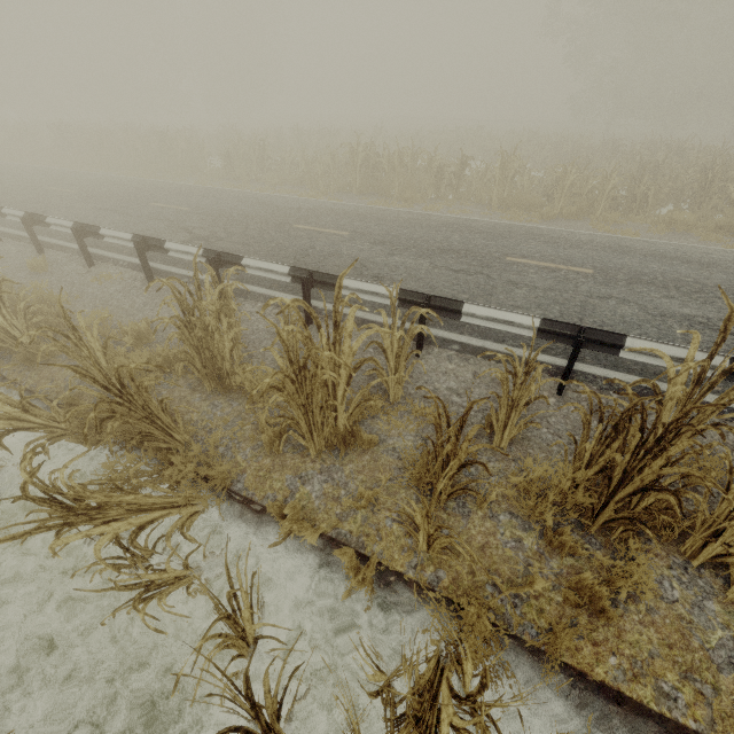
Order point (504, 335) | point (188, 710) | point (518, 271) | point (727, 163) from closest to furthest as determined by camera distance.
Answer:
point (188, 710), point (504, 335), point (518, 271), point (727, 163)

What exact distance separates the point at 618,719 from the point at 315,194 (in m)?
16.2

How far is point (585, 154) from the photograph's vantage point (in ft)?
62.8

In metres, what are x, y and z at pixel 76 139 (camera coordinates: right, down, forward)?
(-17.13, -13.41, 21.62)

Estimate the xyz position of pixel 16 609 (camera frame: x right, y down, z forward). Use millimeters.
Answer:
(-3422, 2369, 3584)

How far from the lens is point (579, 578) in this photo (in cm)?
293

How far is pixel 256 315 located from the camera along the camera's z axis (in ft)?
22.0

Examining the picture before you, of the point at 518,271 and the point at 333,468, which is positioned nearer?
the point at 333,468

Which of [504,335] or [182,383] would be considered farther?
[504,335]

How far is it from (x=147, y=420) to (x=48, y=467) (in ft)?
7.69

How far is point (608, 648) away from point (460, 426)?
6.62 ft

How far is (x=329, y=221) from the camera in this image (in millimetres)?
10758

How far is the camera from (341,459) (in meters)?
4.09

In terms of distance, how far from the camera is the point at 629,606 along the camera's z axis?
2932 millimetres

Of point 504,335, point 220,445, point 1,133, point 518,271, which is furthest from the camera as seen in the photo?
point 1,133

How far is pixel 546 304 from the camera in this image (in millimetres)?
6598

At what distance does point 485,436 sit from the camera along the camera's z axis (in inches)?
172

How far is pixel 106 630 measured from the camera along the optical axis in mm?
3449

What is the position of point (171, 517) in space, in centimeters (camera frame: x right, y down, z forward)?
(-220, 169, 412)

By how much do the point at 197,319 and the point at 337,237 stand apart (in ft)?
19.6

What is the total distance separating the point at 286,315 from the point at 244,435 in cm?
153

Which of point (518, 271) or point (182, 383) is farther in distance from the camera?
point (518, 271)
